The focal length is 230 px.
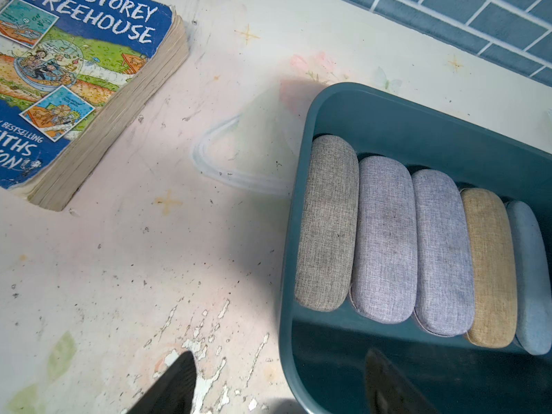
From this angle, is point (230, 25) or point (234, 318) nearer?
point (234, 318)

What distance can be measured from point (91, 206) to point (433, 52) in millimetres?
489

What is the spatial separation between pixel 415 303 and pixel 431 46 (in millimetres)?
373

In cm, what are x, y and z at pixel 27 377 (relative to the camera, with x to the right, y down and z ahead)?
(-18.0, 11.6, 16.6)

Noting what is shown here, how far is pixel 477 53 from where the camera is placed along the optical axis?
0.420 m

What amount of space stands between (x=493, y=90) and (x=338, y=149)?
34.4 centimetres

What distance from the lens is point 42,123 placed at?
0.184 metres

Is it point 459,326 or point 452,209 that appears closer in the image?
point 459,326

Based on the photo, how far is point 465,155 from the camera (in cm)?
25.0

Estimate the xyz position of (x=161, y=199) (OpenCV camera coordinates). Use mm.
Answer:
(-106, -6, 220)

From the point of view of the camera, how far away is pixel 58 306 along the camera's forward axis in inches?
7.13

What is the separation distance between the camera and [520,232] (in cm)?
24.3

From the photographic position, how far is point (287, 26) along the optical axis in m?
0.314

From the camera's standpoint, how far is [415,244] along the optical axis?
0.214m

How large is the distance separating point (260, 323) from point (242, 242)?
71mm

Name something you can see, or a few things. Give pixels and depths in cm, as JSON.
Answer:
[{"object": "dark teal rounded plastic tub", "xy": [289, 250], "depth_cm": 15.6}]

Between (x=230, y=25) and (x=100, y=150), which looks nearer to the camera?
(x=100, y=150)

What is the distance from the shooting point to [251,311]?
0.683 feet
